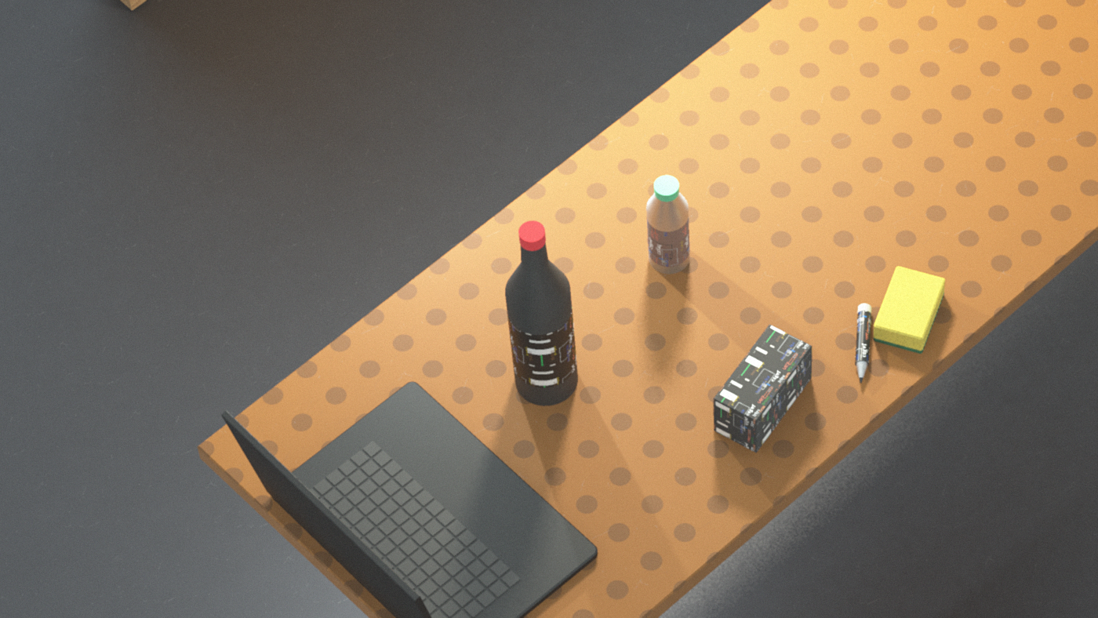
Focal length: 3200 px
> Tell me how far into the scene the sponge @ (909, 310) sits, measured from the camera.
384 cm
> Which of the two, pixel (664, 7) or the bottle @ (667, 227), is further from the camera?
Pixel (664, 7)
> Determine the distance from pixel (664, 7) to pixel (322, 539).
167 cm
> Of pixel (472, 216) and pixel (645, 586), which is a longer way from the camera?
Pixel (472, 216)
